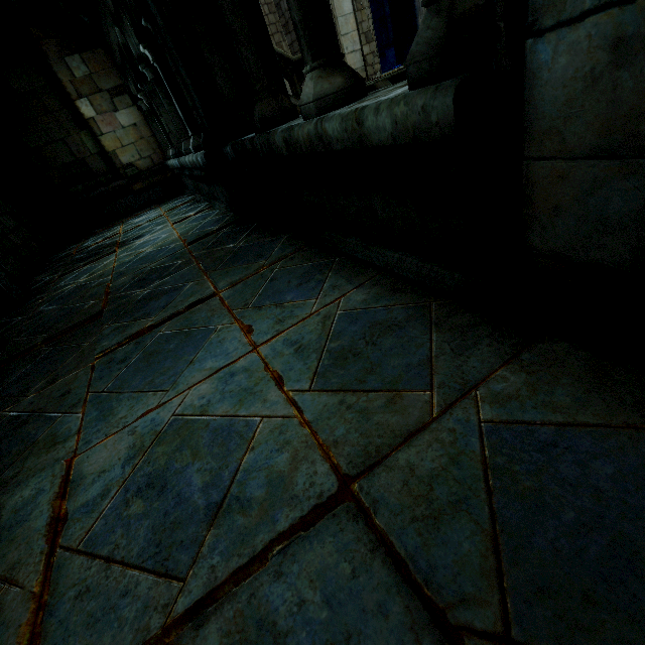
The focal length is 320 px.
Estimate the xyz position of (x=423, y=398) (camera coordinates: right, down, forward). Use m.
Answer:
(0.37, 0.27, 1.16)

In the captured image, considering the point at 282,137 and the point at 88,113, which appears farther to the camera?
the point at 88,113

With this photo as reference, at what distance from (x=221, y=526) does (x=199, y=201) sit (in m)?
7.14

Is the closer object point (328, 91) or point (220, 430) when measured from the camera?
point (220, 430)

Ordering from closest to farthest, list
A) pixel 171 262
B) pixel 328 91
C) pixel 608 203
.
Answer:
pixel 608 203
pixel 328 91
pixel 171 262

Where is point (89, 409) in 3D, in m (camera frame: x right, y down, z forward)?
(-1.32, 0.49, 1.82)

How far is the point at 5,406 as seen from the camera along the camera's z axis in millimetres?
2242

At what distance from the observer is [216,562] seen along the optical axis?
946 mm

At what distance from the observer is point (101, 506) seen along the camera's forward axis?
1.25 m

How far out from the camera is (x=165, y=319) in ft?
7.97

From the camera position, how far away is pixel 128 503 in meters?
1.22

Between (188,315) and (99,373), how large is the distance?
2.20ft

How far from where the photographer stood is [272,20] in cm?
1343

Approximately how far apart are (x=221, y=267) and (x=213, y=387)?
160 cm

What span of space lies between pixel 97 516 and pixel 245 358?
86 cm

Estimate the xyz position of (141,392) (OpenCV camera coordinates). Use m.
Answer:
(-1.00, 0.39, 1.79)

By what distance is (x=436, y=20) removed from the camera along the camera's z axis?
1.04 metres

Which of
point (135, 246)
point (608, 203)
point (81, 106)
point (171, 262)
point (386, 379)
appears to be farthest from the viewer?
point (81, 106)

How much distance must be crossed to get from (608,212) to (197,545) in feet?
5.22

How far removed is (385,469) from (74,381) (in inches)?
86.3

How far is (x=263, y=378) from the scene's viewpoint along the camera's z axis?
1.54m

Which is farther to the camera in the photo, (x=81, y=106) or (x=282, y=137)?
(x=81, y=106)

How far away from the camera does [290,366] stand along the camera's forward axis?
1.55 m
